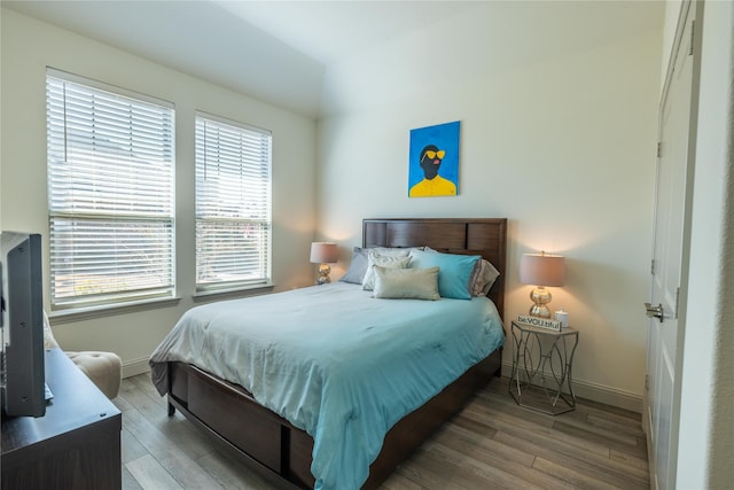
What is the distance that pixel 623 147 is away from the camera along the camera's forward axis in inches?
99.0

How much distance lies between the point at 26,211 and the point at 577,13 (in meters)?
4.20

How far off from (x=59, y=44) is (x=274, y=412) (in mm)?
3040

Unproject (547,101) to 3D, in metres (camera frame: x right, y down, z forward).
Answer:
(1.52, -1.21, 2.83)

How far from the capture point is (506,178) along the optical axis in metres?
3.05

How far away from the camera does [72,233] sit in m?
2.61

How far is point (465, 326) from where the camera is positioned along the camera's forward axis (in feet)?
7.72

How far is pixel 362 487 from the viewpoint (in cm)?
151

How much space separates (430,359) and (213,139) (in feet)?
9.94

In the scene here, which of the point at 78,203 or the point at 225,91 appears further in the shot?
the point at 225,91

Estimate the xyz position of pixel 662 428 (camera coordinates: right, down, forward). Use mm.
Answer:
(1231, 765, 1401)

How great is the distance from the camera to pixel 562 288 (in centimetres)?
279

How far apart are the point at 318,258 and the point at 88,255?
212 centimetres

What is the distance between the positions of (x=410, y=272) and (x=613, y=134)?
1863 mm

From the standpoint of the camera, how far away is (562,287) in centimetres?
278

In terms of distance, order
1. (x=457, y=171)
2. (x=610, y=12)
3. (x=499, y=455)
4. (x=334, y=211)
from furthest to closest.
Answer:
(x=334, y=211)
(x=457, y=171)
(x=610, y=12)
(x=499, y=455)

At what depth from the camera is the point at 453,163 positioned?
334 cm

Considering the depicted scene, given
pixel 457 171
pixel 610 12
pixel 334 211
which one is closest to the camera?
pixel 610 12

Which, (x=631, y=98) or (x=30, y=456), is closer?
(x=30, y=456)

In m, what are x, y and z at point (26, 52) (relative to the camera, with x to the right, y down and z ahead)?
(-2.36, -1.34, 2.33)

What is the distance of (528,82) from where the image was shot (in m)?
2.91

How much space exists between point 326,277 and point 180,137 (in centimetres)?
214
